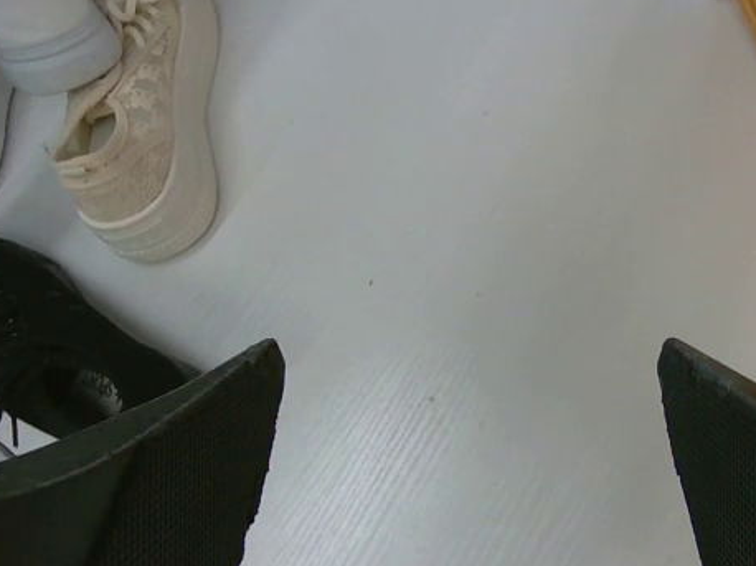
1. In this photo, which way must the white shoe at pixel (25,0) travel vertically to reach the beige shoe at pixel (136,141): up or down?
Down.
2. Keeping the beige shoe at pixel (136,141) still, would the gripper need to go left to be in line with it?
Yes.
3. For moving the white shoe at pixel (25,0) to the black shoe at pixel (33,340), state the direction in the image: up or down.
Down.
4. Looking at the image, is the white shoe at pixel (25,0) to the left or to the right of the gripper's fingertips?
Left.
5. Looking across the image horizontally, which side of the gripper fingers is the black shoe at pixel (33,340) on?
Left.
